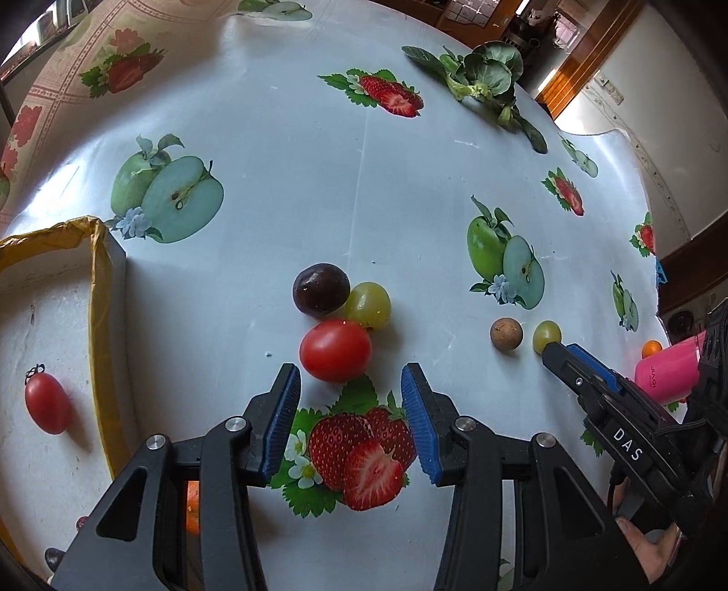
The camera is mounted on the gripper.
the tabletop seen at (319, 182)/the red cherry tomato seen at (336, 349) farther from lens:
tabletop
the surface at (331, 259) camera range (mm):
157
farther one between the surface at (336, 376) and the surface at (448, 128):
surface at (448, 128)
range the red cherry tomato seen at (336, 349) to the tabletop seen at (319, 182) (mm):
105
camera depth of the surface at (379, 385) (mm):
143
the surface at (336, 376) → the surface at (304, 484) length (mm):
60
